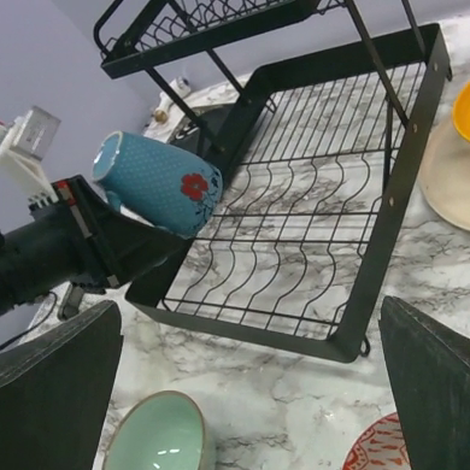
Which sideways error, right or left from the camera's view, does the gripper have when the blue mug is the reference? right
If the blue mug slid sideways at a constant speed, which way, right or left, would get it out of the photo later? right
